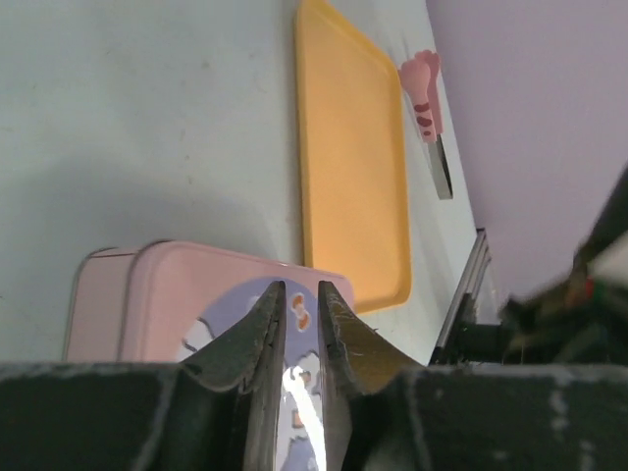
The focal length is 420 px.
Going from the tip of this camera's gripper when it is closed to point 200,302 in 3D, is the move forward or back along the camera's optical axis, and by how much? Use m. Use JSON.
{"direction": "forward", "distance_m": 0.049}

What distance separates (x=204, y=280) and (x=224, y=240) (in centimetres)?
9.5

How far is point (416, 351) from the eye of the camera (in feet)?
1.870

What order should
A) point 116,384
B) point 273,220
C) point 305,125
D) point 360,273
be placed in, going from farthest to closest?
point 360,273, point 305,125, point 273,220, point 116,384

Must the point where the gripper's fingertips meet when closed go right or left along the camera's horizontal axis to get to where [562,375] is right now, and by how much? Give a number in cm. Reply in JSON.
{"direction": "right", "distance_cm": 2.6}

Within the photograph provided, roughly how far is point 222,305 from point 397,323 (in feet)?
1.167

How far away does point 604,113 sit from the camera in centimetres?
72.0

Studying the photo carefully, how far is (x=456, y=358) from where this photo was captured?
0.678 m

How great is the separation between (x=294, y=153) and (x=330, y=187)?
0.056m

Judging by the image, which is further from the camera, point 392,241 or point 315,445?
point 392,241

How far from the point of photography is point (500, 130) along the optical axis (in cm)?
81.1

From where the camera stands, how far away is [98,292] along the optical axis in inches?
7.57

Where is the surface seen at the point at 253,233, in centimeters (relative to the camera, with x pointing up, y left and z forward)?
(0.2, 4.6, 32.0)

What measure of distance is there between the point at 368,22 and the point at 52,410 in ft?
1.870

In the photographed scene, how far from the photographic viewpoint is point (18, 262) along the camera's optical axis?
187mm

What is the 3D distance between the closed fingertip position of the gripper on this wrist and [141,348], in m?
0.075

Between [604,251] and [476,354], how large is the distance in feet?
1.657

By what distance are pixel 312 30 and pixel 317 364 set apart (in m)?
0.310

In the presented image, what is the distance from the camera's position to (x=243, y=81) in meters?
0.323

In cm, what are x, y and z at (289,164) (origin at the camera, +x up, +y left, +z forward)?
(6.2, 2.1, 36.5)

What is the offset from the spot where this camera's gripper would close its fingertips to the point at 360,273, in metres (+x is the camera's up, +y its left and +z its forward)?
(-0.022, -0.054, 0.300)

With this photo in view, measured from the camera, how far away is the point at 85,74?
22.0 centimetres

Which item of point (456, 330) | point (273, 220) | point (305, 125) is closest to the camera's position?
point (273, 220)

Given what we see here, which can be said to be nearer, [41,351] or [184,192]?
[41,351]

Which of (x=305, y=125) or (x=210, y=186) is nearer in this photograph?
(x=210, y=186)

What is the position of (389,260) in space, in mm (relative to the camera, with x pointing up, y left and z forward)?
(-30, -90, 510)

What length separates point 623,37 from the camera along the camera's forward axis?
65.9cm
